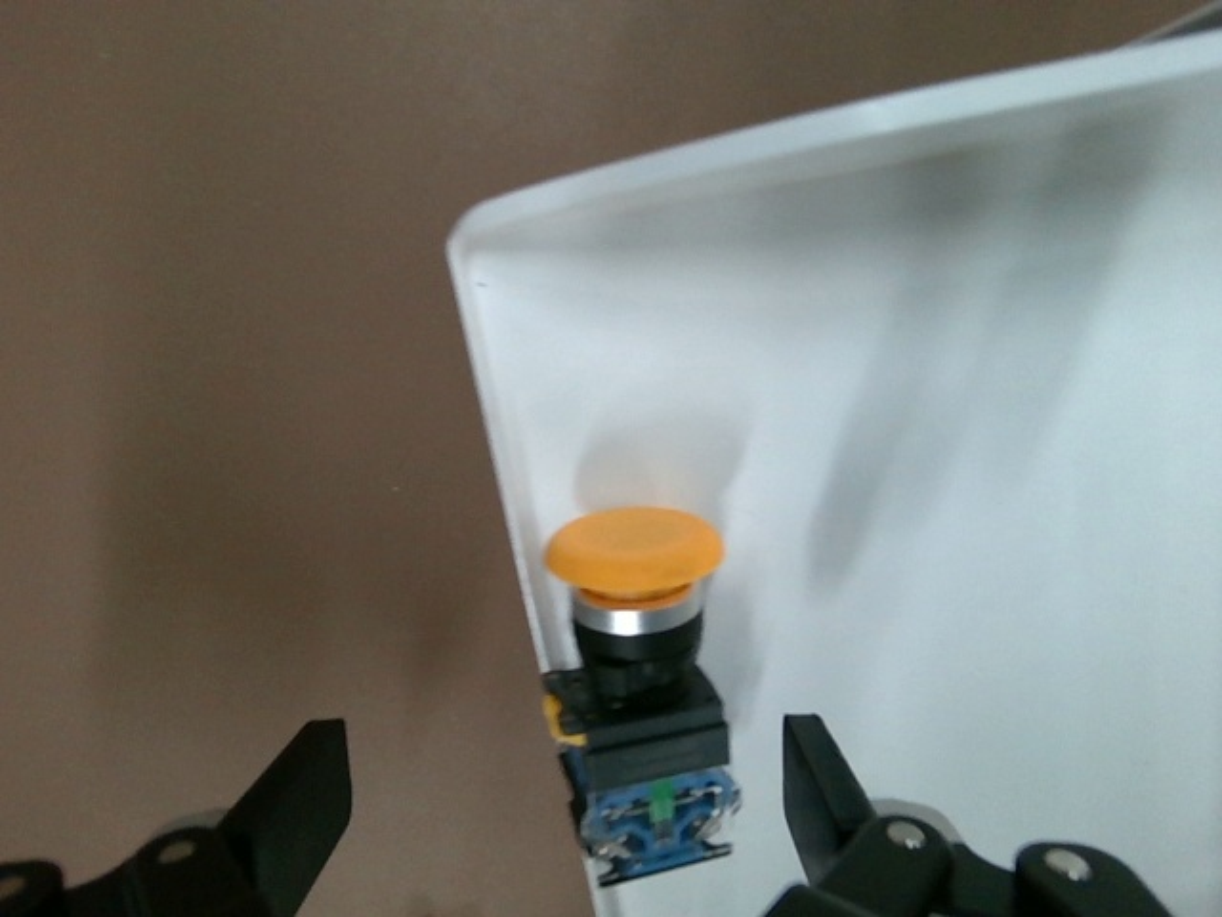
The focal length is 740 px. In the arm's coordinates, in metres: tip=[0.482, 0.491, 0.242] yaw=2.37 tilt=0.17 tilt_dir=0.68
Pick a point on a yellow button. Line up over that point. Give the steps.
Yellow button: pixel (638, 660)
Going straight down, the gripper lands at: (566, 730)
Gap right in the picture: about 0.016 m
Gap up in the picture: about 0.018 m
Picture right, in the arm's axes = (cos(yaw), sin(yaw)) = (cos(2.37), sin(2.37)) = (-0.717, 0.697)
Picture up, in the arm's axes = (-sin(yaw), cos(yaw)) = (-0.697, -0.717)
Move = gap right * picture right + gap up * picture up = 0.016 * (-0.717, 0.697) + 0.018 * (-0.697, -0.717) = (-0.024, -0.002) m
Goal = tip + move = (0.482, 0.491) + (-0.024, -0.002) = (0.458, 0.489) m
Distance to move = sqrt((-0.024)^2 + (-0.002)^2) = 0.024 m
Already lined up (within 0.02 m)? 0.024 >= 0.02, so no
